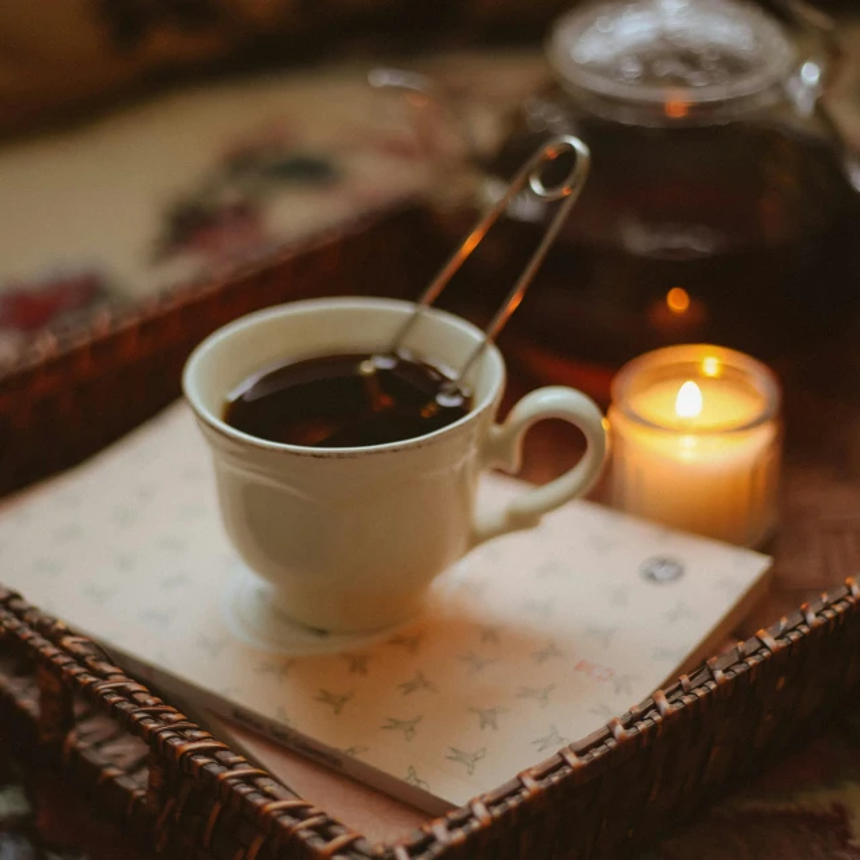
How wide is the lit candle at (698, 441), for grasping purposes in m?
0.057
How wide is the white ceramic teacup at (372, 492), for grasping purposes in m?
0.089
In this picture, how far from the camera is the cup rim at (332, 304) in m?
0.548
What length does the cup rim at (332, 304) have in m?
0.089
